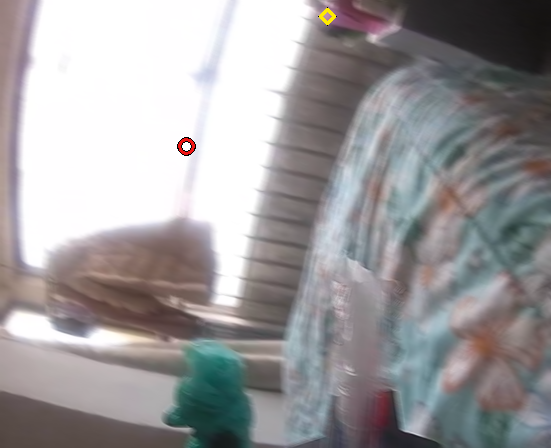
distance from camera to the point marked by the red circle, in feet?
approximately 8.2 feet
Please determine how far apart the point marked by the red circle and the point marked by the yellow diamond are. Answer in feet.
approximately 4.9 feet
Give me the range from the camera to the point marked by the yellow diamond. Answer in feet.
approximately 3.8 feet
